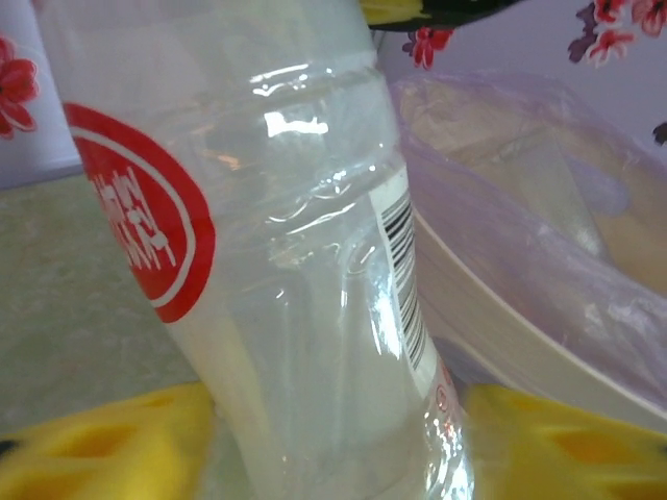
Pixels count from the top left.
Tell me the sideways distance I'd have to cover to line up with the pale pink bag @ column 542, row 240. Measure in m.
Approximately 0.066 m to the right.

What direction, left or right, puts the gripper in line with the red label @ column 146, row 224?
Left, no doubt.

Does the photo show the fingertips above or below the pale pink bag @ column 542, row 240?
The fingertips appear below the pale pink bag @ column 542, row 240 in the photo.

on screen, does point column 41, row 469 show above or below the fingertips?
Point column 41, row 469 appears below the fingertips in the image.

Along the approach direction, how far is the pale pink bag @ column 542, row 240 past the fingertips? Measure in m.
Approximately 0.051 m.

